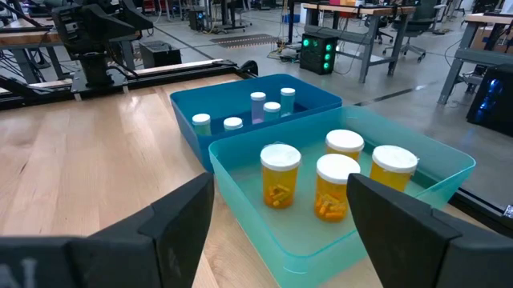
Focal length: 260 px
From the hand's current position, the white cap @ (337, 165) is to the right.
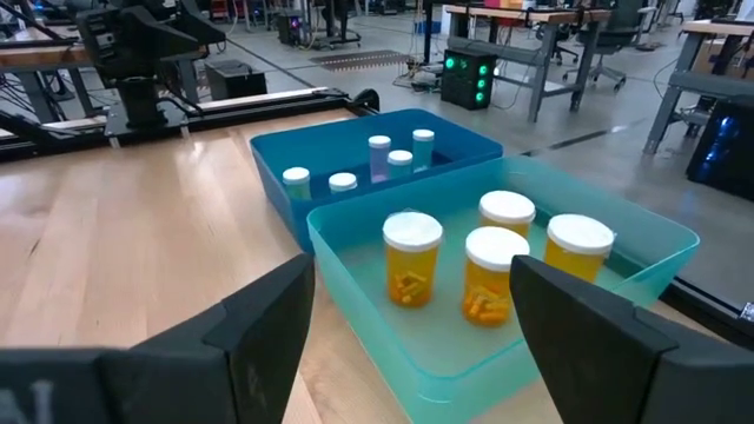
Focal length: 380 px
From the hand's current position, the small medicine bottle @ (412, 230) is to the right.
